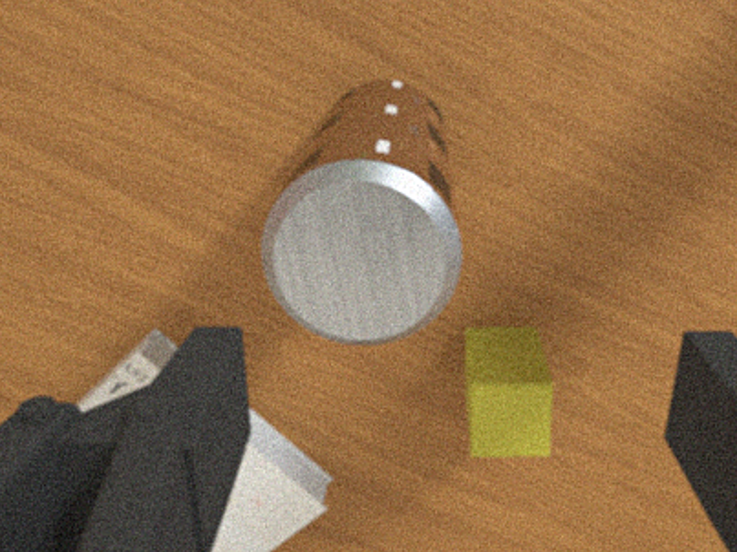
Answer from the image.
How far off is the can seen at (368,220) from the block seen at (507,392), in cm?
14.2 centimetres
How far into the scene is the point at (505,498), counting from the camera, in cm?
38.3 centimetres
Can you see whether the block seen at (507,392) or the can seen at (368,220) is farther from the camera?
the block
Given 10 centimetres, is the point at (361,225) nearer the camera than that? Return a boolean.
false
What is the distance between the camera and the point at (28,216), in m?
0.336 metres
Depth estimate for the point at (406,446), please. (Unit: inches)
14.7 inches
